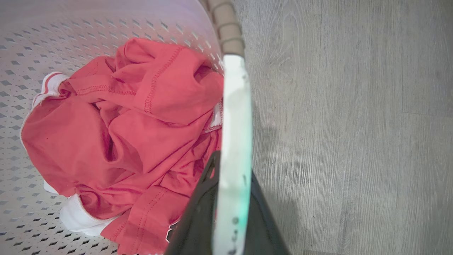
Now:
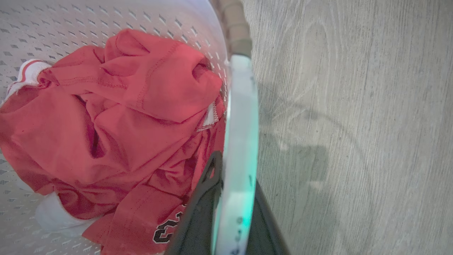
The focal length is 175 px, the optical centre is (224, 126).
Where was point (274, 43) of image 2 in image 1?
[267, 26]
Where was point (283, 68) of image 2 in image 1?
[274, 38]
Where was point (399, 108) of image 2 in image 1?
[342, 54]
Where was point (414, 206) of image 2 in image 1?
[362, 108]
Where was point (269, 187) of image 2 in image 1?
[271, 102]
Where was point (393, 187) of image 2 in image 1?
[346, 97]
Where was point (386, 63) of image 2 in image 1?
[331, 31]
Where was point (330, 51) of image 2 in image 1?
[298, 28]
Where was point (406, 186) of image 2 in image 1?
[354, 96]
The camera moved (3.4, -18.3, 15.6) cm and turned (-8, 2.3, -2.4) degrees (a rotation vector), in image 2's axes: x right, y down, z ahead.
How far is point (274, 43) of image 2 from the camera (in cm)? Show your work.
Match in image 1: (267, 26)
Lens distortion: small
Without the rotation = (267, 26) rotated by (8, -2.3, 2.4) degrees = (268, -6)
Shift in y = -6 - 43 = -49 px
Pixels from centre = -6 - 126 = -132 px
Depth = (focal length * move down - pixels from centre * move ahead) / shift = (175 * (-18.3) - (-132) * 15.6) / (-49) = (-3202.5 - (-2059.2)) / (-49) = -1143.3 / (-49) = 23.3 cm
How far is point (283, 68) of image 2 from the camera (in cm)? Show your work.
Match in image 1: (274, 38)
Lens distortion: small
Without the rotation = (274, 38) rotated by (8, -2.3, 2.4) degrees = (275, 8)
Shift in y = 8 - 68 = -60 px
Pixels from centre = 8 - 126 = -118 px
Depth = (focal length * move down - pixels from centre * move ahead) / shift = (175 * (-18.3) - (-118) * 15.6) / (-60) = (-3202.5 - (-1840.8)) / (-60) = -1361.7 / (-60) = 22.7 cm
